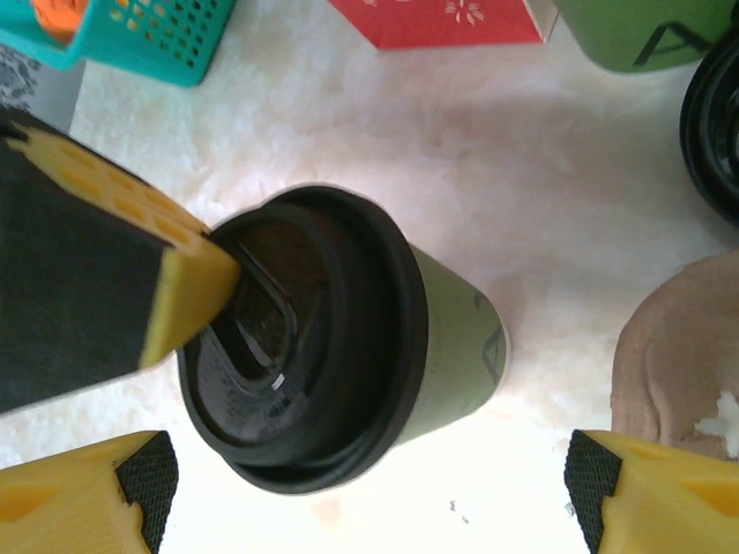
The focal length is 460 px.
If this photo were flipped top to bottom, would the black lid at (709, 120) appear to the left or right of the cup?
Right

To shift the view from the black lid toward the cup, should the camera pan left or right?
Left

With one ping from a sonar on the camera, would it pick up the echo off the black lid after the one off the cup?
Yes

